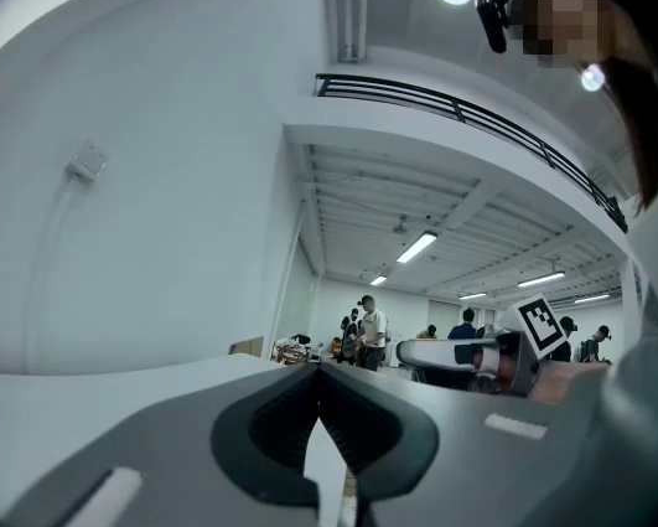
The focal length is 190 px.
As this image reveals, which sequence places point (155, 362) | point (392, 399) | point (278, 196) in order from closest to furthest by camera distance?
point (392, 399)
point (155, 362)
point (278, 196)

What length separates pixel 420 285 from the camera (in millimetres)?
5559

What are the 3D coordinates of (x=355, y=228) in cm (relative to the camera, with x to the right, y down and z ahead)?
(47.1, -62.8, 334.0)

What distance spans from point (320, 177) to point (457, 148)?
154.5 centimetres

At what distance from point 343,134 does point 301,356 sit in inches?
108.11

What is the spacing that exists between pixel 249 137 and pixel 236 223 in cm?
52.8

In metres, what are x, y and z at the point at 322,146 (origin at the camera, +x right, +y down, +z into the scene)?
(-0.053, -1.232, 1.800)

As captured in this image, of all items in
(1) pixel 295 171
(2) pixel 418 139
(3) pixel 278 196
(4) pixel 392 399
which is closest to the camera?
(4) pixel 392 399

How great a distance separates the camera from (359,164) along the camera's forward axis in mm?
1947

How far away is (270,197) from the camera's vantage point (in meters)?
1.421

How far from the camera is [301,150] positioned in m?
1.618

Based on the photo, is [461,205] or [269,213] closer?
[269,213]

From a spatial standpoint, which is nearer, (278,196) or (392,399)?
(392,399)

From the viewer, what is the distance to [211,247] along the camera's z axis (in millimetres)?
811

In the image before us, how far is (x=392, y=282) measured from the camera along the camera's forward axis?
5.520 metres

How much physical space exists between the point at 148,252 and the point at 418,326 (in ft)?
20.049

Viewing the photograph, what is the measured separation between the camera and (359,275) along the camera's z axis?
5.288m

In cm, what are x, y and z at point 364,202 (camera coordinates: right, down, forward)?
(51.2, -86.1, 257.3)

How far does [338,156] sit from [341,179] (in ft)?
1.049

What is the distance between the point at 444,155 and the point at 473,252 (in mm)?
2705

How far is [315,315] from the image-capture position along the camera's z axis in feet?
17.276

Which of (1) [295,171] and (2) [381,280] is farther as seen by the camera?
(2) [381,280]

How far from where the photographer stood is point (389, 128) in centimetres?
126.2
